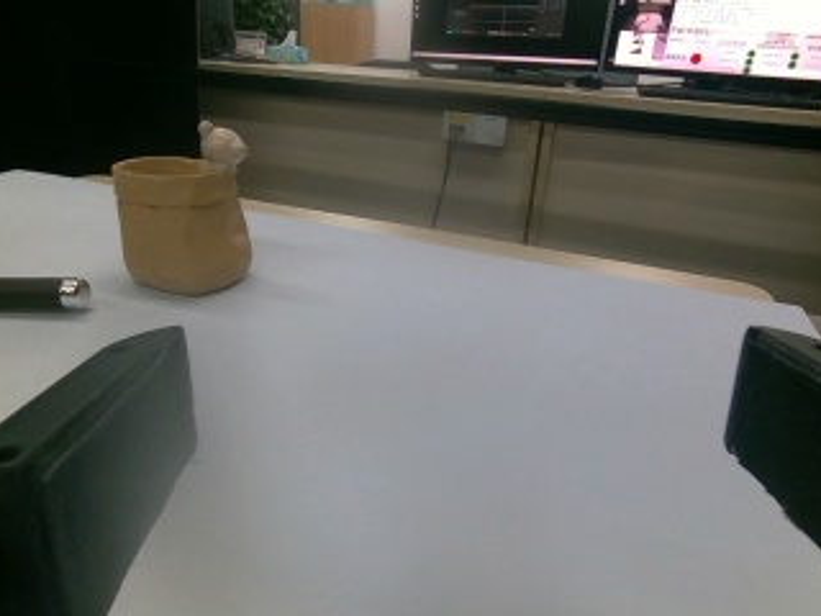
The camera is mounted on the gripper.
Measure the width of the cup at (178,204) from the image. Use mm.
75 mm
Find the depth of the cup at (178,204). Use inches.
13.4 in
